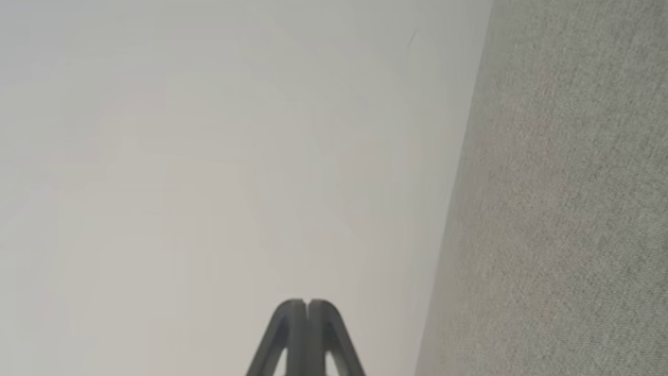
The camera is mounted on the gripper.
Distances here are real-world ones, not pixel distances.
Straight-line distance, pixel (x=279, y=269) to pixel (x=7, y=172)? Between pixel (x=279, y=269) and pixel (x=7, y=172), the distance is 301 millimeters.
Find the distance between pixel (x=260, y=194) and the camera. The depth at pixel (x=260, y=194) is 551 millimeters.
So how far away from us is pixel (x=540, y=318) in this picture? Relative to the camera, pixel (x=540, y=318) sits at a depth of 261 millimeters.
Can you tell how far pixel (x=7, y=172) is from the camera? From the viewpoint of this photo, pixel (x=7, y=172) is 511 millimeters away.
